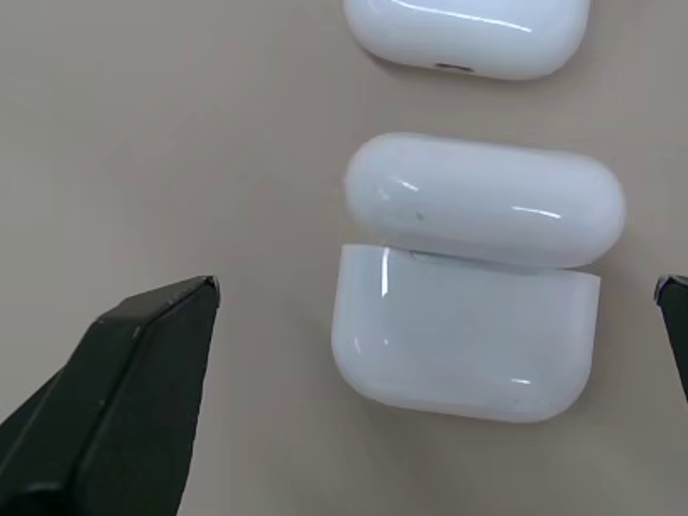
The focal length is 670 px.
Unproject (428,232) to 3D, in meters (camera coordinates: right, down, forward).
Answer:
(0.014, -0.004, 0.109)

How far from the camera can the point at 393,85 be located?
0.136m

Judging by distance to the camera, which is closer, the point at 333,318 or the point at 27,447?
the point at 27,447

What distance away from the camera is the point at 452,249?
0.111 metres

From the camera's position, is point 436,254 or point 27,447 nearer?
point 27,447

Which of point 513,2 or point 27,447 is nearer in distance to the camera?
point 27,447

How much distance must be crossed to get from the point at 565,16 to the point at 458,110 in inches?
1.05

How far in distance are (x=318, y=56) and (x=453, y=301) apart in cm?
5.9

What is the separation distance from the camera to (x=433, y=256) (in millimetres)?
116

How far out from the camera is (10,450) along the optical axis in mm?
63

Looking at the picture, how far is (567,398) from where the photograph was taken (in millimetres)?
113

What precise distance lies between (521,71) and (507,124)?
0.012m

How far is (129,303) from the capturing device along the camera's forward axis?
0.085 meters

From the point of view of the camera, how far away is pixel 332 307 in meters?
0.128

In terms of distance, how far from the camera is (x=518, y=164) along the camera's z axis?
4.22 inches

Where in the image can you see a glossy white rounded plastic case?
[464,279]

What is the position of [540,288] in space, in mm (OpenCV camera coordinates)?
(35, 5, 115)

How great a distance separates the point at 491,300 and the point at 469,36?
0.048 meters
